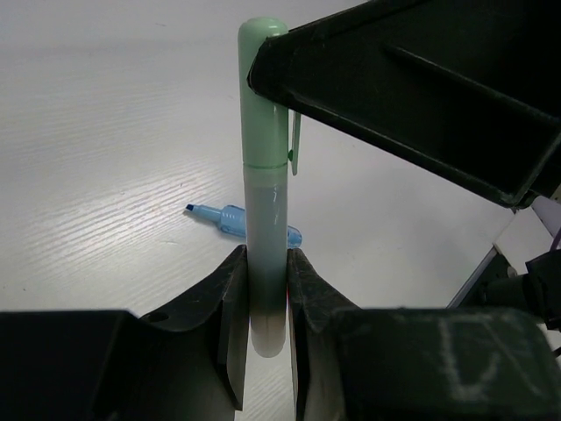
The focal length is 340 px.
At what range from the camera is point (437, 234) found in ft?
1.567

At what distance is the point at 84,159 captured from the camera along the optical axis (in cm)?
27.9

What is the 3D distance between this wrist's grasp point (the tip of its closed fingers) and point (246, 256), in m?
0.023

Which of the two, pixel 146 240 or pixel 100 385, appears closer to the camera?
pixel 100 385

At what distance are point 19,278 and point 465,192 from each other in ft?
1.925

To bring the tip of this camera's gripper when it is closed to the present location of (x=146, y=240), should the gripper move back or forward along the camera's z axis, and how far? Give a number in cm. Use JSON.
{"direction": "forward", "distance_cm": 13.0}

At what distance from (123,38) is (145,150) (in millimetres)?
130

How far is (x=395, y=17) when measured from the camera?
84 millimetres

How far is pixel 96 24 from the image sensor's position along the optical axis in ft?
1.094

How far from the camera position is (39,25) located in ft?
0.994

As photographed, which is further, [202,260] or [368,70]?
[202,260]

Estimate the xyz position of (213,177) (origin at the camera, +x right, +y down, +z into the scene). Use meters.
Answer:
(-0.068, -0.037, 0.334)

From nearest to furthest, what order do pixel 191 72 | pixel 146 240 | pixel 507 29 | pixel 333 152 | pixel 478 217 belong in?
pixel 507 29, pixel 146 240, pixel 191 72, pixel 333 152, pixel 478 217

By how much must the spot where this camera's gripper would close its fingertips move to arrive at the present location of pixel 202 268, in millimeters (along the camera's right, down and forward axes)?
(-63, 29, 144)

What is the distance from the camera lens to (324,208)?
1.279 ft

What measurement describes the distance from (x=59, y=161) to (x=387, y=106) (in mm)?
272

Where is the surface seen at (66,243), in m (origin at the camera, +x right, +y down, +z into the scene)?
(-0.159, 0.021, 0.250)

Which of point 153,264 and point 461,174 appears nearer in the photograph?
point 461,174

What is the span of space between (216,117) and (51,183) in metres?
0.169

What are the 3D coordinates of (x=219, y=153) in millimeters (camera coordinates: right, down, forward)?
(-64, -63, 348)

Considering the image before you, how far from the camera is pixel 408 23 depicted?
0.084 meters

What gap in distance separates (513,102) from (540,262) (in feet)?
1.263

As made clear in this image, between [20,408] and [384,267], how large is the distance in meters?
0.401

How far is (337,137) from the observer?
45.0 centimetres

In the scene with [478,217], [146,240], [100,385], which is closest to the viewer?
[100,385]

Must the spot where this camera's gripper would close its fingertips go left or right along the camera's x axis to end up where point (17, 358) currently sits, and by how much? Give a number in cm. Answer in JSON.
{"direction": "left", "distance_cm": 1.9}

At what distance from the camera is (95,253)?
10.12 inches
